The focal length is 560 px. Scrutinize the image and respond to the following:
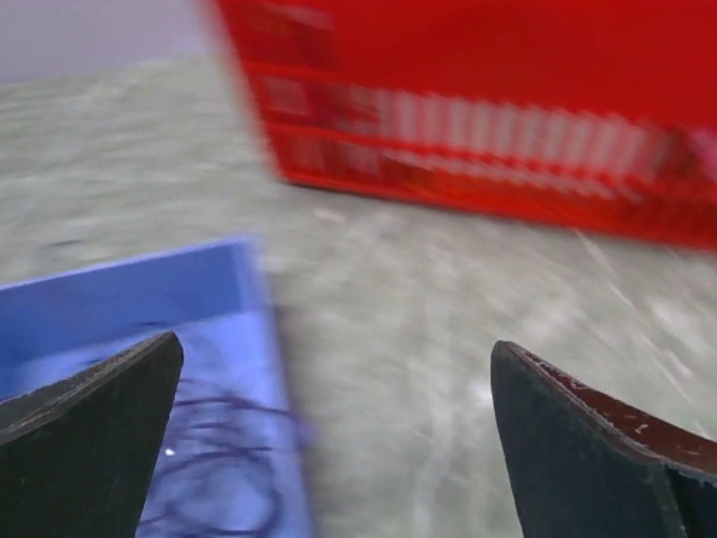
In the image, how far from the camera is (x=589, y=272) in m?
0.386

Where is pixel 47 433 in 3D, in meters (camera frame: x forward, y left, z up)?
(0.086, 0.049, -0.026)

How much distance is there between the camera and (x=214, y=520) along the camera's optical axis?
29.0 centimetres

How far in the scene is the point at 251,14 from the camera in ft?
1.064

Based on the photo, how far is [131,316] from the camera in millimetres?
351

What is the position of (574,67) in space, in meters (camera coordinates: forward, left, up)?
(0.297, -0.114, 0.107)

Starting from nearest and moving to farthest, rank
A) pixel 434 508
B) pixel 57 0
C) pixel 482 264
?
pixel 434 508, pixel 482 264, pixel 57 0

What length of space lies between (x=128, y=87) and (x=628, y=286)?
493 mm

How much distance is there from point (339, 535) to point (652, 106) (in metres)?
0.285

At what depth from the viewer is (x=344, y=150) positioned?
399 millimetres

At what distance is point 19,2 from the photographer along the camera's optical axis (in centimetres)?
52.5

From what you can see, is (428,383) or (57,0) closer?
(428,383)

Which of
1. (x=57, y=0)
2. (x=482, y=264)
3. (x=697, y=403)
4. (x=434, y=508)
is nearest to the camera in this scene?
(x=434, y=508)

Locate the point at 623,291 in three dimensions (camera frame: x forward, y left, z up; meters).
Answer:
(0.375, -0.179, -0.015)

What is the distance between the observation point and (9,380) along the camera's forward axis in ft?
1.109

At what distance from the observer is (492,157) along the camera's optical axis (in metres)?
0.367

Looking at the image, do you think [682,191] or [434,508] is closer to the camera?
[434,508]

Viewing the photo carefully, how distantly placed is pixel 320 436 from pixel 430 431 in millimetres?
64

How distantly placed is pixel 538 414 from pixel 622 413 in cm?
1.9

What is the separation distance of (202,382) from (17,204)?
0.837 feet

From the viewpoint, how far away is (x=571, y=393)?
0.338 ft

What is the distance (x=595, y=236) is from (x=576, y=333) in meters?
0.088
